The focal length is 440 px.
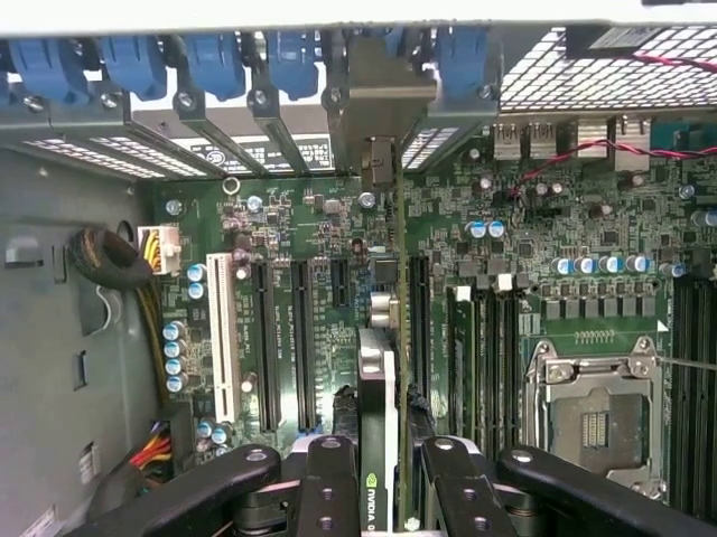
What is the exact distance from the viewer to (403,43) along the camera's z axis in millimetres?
114

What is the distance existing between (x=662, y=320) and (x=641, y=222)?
0.056m

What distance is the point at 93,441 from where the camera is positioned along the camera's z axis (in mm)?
181

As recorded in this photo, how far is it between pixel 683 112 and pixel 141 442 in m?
0.293

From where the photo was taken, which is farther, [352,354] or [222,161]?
[352,354]

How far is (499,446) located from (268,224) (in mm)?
173

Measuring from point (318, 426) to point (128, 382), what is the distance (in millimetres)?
98

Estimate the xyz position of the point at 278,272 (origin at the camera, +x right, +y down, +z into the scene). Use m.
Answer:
(-0.042, -0.001, 0.232)

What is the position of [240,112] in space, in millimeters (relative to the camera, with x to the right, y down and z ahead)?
(-33, -46, 124)

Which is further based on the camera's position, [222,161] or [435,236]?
[435,236]

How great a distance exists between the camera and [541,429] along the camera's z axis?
239 mm

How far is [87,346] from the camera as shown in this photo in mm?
180

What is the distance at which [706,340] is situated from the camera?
0.778 ft

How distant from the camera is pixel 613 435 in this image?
24.1 centimetres

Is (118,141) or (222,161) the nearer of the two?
(118,141)

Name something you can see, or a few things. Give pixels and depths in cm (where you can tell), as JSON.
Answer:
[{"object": "gpu", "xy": [378, 380]}, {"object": "motherboard", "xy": [280, 225], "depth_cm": 23.0}]

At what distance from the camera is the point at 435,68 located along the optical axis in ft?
0.385

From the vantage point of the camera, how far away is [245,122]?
0.431 ft
